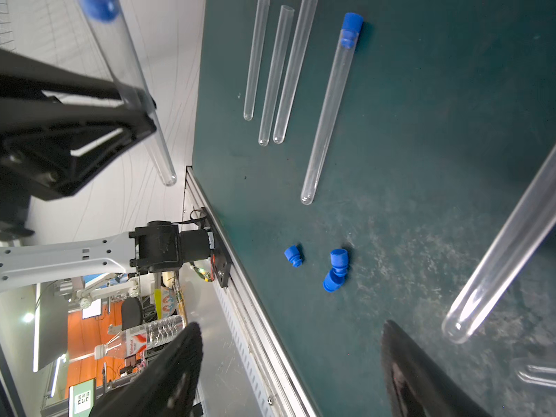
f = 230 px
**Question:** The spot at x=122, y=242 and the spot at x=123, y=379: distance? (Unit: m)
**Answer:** 2.584 m.

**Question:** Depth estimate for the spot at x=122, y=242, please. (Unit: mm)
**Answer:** 416 mm.

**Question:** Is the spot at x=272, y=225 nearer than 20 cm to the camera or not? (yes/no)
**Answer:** No.

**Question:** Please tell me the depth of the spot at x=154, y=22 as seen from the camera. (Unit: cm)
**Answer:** 53.4 cm.

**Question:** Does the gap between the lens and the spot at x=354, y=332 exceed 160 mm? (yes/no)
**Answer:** Yes.

